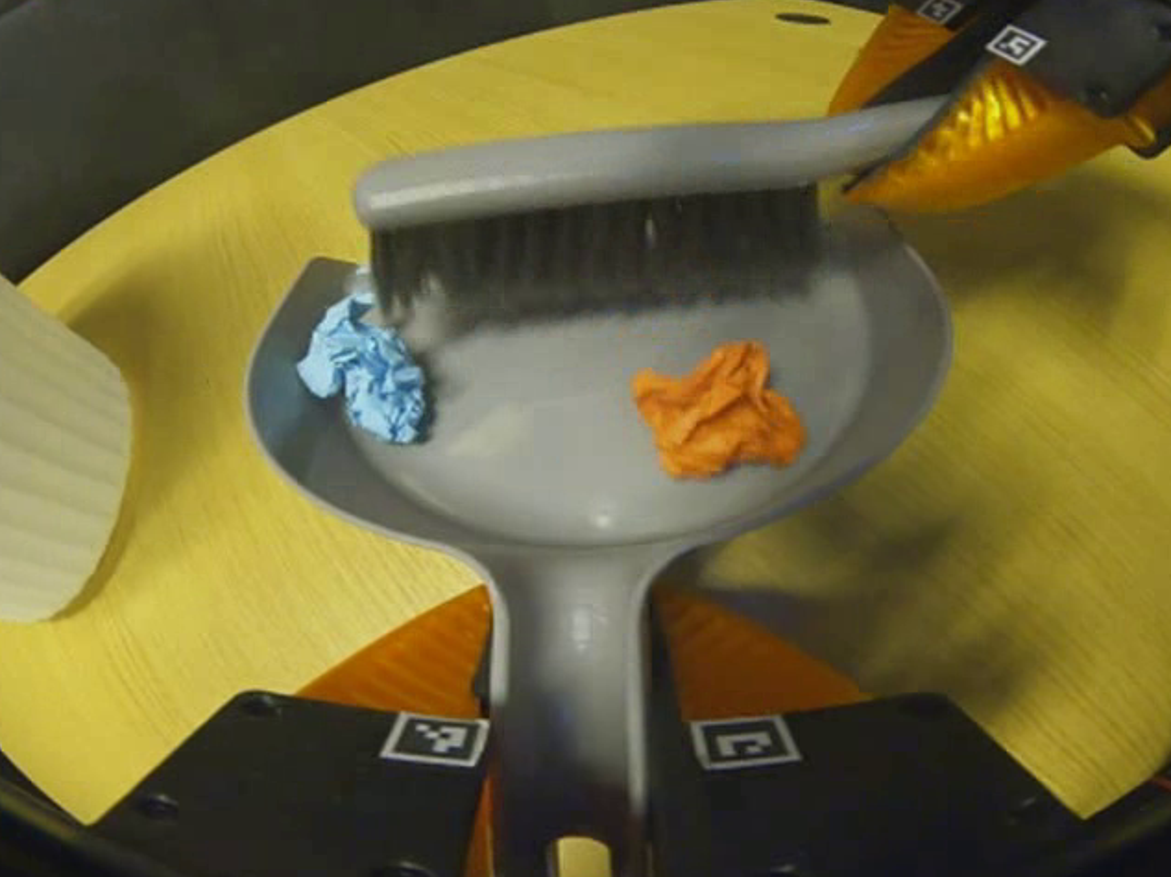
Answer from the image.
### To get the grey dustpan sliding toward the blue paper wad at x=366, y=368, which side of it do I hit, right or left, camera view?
right

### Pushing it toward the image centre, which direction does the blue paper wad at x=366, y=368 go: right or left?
right

